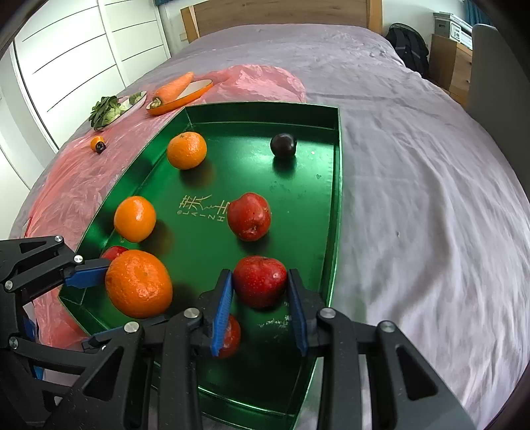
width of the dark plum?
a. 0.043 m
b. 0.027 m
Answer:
b
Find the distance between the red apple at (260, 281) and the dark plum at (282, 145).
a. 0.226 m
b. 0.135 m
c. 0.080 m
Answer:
b
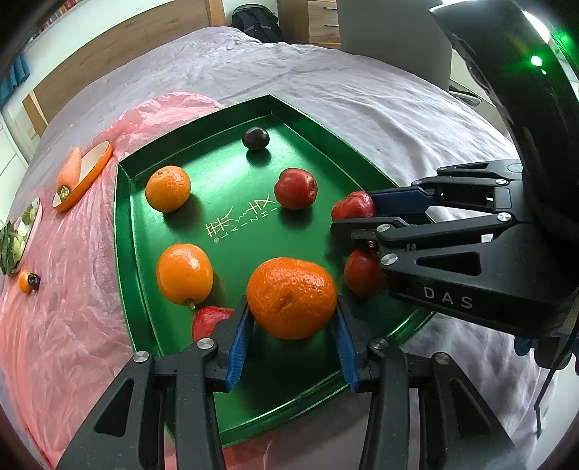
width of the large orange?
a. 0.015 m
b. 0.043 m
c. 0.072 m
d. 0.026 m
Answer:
b
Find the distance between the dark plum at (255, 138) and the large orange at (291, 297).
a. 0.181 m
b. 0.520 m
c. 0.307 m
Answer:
a
